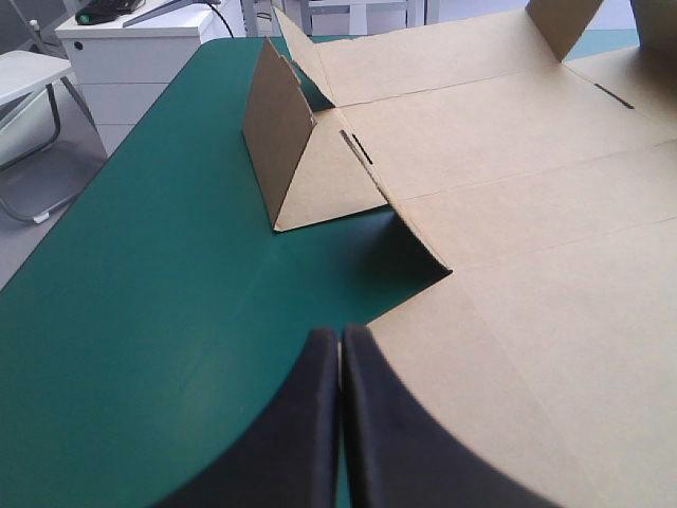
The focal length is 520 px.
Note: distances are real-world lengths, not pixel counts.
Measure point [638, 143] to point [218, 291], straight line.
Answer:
approx. 40 centimeters
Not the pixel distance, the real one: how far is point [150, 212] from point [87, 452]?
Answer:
approx. 21 centimeters
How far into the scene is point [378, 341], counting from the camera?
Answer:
approx. 34 centimeters
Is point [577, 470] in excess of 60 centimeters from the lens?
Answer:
no
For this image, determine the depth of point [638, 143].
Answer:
approx. 49 centimeters
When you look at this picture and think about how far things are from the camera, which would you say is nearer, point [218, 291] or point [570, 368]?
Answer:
point [570, 368]
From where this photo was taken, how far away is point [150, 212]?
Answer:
approx. 45 centimeters
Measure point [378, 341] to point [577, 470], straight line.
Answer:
approx. 13 centimeters
